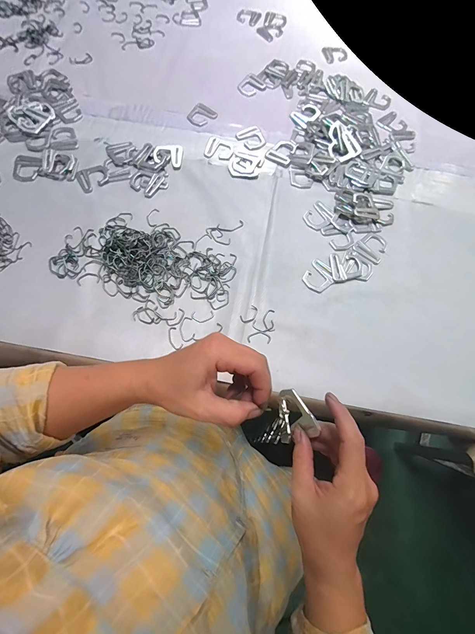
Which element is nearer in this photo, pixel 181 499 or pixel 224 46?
pixel 181 499

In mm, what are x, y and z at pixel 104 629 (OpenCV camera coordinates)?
(-76, 179, 167)

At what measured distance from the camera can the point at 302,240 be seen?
0.482 metres

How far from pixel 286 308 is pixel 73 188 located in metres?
0.418

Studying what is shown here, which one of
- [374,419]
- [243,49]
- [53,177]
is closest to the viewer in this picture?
[374,419]

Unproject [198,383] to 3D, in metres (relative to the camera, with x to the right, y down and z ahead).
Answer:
(-0.033, 0.056, 0.244)

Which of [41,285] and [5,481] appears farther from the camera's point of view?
[41,285]

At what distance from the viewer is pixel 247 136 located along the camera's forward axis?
1.818ft

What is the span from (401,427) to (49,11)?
1.086 metres

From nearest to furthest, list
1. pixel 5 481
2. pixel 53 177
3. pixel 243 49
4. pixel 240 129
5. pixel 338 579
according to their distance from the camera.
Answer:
pixel 5 481, pixel 338 579, pixel 53 177, pixel 240 129, pixel 243 49

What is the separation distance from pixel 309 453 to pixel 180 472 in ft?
0.443

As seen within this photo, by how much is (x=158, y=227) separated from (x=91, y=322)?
18.4 cm

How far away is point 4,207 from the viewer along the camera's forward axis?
19.21 inches

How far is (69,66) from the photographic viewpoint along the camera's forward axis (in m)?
0.598

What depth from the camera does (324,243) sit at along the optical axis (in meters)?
0.481

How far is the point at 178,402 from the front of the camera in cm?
24.8

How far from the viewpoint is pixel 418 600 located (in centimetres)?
103.8

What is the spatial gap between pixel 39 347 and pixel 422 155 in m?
0.726

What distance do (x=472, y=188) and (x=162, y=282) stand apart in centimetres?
57.4

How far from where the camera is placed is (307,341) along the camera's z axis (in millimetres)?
428

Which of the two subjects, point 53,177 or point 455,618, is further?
point 455,618

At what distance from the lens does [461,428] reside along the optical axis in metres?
0.399

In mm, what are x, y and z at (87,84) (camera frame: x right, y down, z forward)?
(-302, -467, 585)
